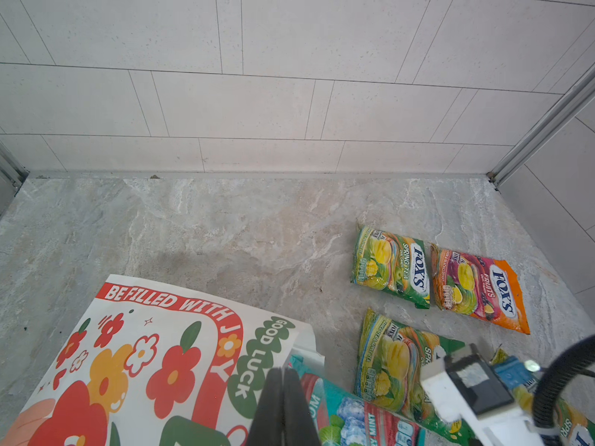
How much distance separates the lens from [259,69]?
1.505 ft

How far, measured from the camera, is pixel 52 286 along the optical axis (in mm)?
377

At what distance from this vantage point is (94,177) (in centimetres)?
51.9

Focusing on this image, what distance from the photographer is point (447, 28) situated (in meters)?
0.464

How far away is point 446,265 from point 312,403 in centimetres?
39.1

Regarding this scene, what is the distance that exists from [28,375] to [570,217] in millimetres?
1040

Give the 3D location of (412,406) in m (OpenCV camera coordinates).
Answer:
(0.159, 0.240, 0.344)

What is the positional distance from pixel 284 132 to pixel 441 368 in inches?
19.47

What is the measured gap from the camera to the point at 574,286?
1.922 feet

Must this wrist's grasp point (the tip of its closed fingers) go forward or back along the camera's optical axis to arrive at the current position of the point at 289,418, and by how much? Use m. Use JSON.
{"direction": "back", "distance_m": 0.025}

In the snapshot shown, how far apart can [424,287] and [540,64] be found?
1.534 ft

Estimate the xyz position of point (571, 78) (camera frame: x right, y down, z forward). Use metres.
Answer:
(0.556, -0.273, 0.570)

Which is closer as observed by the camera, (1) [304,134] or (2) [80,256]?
(2) [80,256]

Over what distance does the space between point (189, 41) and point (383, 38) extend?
0.328m

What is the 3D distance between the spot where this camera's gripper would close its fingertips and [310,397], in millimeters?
78

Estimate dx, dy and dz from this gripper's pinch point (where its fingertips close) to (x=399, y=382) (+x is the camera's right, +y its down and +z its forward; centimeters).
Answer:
(15.2, 15.7, 26.3)

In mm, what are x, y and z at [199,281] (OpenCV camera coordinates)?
(-174, 98, 421)

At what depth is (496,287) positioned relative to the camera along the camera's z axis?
0.475m

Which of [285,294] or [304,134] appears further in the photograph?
[304,134]

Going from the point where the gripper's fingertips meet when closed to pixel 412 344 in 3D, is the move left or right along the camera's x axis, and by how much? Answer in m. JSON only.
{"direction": "right", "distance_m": 0.183}

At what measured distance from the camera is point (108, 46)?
39.4cm

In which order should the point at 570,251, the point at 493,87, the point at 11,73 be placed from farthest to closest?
the point at 570,251 → the point at 493,87 → the point at 11,73

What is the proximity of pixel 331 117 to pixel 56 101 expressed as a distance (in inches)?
20.58

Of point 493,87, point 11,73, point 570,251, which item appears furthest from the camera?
point 570,251

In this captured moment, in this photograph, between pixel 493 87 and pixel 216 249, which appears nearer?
pixel 216 249

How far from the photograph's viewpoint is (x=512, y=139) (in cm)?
67.1

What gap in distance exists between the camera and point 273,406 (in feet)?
0.227
